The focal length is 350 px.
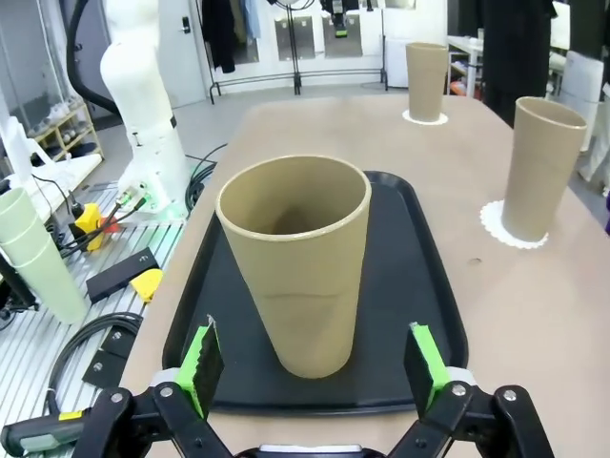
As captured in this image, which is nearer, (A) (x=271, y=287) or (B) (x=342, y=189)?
(A) (x=271, y=287)

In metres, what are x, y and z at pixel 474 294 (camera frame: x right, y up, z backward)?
(0.167, -0.057, -0.315)

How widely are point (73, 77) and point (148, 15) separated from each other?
19.9 centimetres

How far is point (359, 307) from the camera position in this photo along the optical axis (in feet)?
1.045

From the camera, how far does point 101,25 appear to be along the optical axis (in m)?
2.980

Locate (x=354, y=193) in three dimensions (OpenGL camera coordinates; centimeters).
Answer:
(2.8, 2.6, -20.7)

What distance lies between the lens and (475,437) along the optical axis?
86mm

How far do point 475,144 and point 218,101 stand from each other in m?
3.577

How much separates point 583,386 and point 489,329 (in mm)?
113

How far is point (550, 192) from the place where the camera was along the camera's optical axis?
0.310m

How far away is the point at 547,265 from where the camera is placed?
0.328 meters

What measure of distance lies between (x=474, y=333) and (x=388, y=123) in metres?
0.489

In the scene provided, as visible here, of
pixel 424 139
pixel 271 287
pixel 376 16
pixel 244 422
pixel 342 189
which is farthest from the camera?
pixel 376 16

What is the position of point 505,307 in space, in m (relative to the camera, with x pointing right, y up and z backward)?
(0.195, -0.069, -0.297)

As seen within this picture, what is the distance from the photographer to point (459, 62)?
2626 millimetres

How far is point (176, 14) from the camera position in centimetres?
306.9

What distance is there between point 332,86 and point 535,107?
3652 mm

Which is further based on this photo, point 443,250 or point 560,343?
point 443,250

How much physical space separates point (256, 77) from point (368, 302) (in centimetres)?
378.6

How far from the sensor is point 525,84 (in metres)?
1.613

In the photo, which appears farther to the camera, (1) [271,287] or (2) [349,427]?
(2) [349,427]

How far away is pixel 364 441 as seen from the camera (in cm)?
22.2

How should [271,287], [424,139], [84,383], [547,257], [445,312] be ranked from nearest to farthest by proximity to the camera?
1. [271,287]
2. [445,312]
3. [547,257]
4. [84,383]
5. [424,139]
